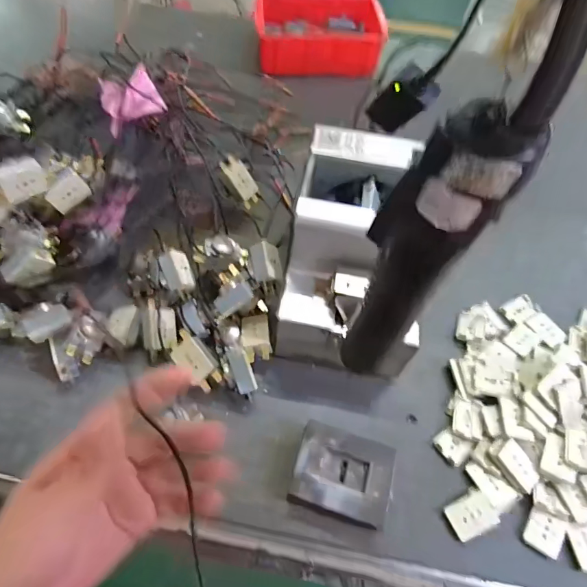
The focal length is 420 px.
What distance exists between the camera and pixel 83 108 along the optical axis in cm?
55.3

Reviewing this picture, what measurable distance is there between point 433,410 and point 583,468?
126 millimetres

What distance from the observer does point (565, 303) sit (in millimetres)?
481

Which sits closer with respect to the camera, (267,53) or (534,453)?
(534,453)

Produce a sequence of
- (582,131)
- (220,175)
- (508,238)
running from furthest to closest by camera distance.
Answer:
(582,131)
(508,238)
(220,175)

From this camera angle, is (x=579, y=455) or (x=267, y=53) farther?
(x=267, y=53)

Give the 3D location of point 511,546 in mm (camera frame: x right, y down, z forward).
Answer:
(179, 208, 349)

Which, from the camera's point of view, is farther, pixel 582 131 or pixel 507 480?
pixel 582 131

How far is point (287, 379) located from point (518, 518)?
229 mm

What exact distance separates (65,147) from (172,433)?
47.4cm

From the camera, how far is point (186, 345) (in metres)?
0.391

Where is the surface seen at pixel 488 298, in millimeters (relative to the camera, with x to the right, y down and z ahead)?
(217, 6, 479)

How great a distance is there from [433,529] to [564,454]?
13.2 cm

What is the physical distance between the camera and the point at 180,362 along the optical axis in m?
0.382

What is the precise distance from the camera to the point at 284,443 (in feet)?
1.251

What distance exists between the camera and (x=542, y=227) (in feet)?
1.801

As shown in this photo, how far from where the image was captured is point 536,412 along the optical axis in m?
0.392

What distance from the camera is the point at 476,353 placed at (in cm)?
43.8

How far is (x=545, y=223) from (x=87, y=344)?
0.554 m

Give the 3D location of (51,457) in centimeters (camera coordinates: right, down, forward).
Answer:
(-12.6, 8.5, 21.2)

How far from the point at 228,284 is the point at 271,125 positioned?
282 millimetres

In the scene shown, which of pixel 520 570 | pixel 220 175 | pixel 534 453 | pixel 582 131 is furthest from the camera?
pixel 582 131

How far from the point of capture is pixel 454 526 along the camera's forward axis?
1.153ft
